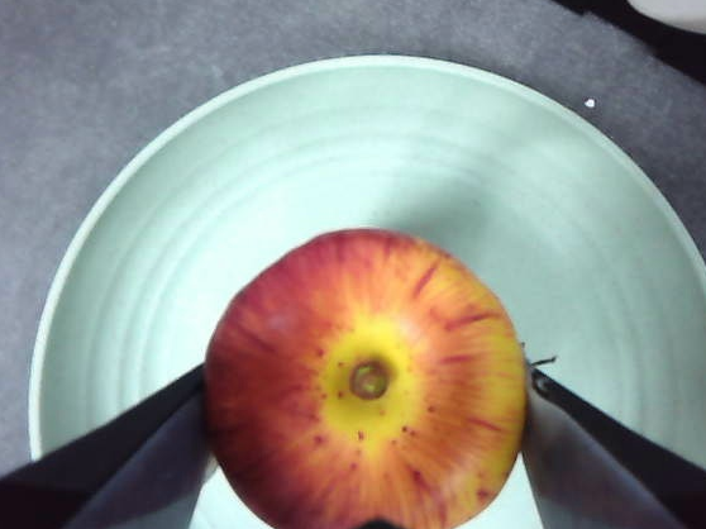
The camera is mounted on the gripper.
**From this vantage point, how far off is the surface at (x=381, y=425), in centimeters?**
10.3

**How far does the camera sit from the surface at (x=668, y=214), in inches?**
6.4

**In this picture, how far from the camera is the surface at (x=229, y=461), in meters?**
0.107

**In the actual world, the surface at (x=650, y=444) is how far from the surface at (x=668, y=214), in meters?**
0.093

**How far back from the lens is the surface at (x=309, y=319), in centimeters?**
10.6

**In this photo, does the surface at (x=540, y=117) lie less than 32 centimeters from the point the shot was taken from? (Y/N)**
Y

